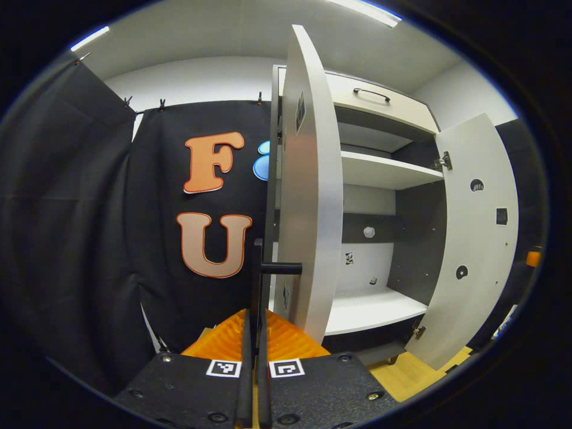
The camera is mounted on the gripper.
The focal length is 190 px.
| camera-to-spot at pixel (140, 165) distance (millimetres) | 555 |
| the spot at pixel (348, 134)–the dark handle seen at (372, 93) distance (millimetres) | 98 |
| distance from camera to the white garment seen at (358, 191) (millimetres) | not in this picture |
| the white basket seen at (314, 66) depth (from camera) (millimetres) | no white basket in view |
